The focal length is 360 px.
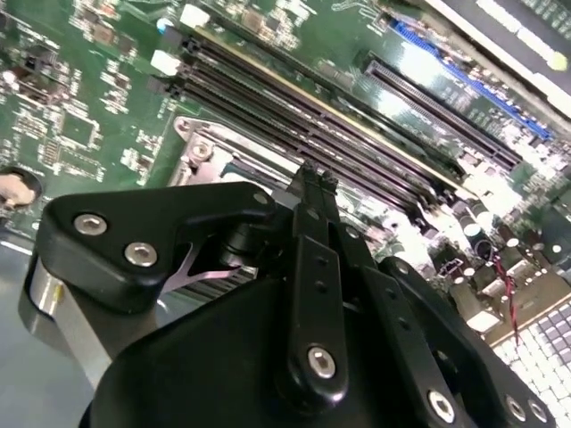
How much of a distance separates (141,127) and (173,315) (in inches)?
4.87

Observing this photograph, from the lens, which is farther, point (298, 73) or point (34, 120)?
point (34, 120)

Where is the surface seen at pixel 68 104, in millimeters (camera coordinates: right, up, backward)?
(-102, 51, -166)

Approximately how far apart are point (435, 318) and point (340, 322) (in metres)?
0.041

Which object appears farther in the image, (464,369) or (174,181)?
(174,181)

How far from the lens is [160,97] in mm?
163

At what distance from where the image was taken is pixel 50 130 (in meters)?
0.174

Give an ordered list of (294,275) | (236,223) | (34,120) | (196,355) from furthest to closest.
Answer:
(34,120) → (236,223) → (294,275) → (196,355)

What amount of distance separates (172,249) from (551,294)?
205mm

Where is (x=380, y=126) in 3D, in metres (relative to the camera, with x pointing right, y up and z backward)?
(0.045, 0.040, -0.166)

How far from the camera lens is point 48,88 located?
6.10 inches

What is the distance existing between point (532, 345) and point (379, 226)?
4.03 inches

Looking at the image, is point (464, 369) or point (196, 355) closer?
point (196, 355)

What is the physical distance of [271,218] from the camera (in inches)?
4.40

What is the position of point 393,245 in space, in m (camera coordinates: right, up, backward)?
(0.065, -0.020, -0.209)

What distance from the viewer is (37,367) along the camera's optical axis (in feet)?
0.702

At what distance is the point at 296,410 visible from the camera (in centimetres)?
6.0

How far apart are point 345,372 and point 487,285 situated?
18.2 cm

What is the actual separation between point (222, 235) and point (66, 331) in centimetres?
4.6

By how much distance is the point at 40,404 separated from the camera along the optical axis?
0.232 m

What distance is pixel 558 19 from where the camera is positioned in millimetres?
141

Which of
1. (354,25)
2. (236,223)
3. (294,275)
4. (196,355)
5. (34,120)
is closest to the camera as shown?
(196,355)

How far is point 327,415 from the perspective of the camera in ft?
0.200
